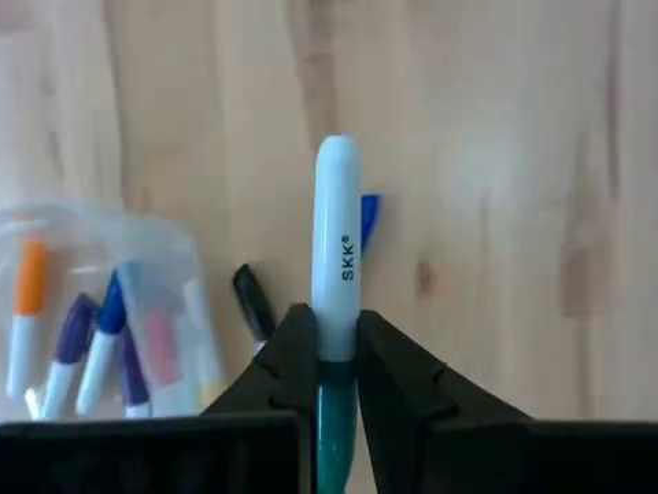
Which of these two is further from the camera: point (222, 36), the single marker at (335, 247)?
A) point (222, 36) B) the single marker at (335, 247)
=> A)
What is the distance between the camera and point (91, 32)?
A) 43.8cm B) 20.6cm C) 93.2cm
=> B)
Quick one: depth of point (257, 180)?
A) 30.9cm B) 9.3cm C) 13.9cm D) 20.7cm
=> D)
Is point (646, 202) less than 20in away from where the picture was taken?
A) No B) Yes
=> B)
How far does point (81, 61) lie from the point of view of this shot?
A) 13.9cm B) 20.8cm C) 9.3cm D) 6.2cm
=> B)
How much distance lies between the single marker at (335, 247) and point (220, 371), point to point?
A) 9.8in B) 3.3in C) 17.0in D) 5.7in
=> D)
